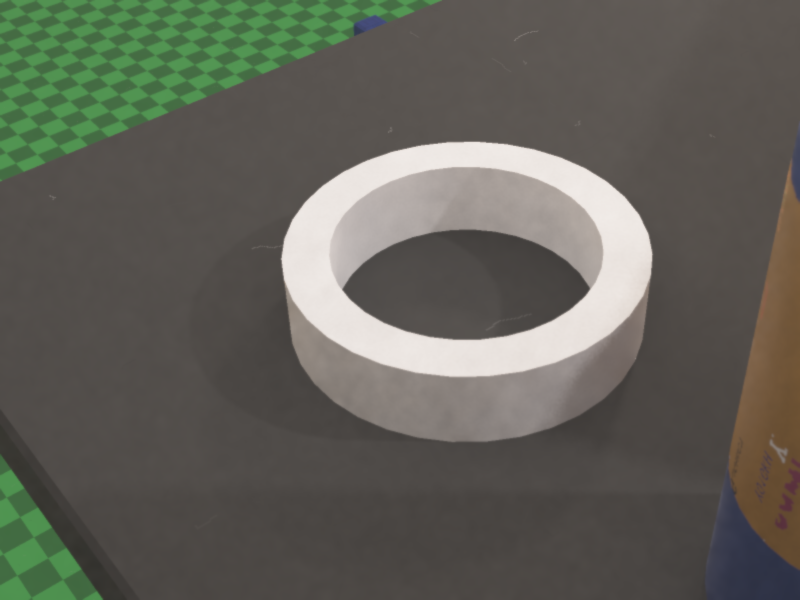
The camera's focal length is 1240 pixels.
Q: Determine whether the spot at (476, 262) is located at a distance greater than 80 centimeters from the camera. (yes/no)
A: no
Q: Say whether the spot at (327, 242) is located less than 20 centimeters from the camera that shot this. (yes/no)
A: no
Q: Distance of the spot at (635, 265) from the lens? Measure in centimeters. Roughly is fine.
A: 33 centimeters
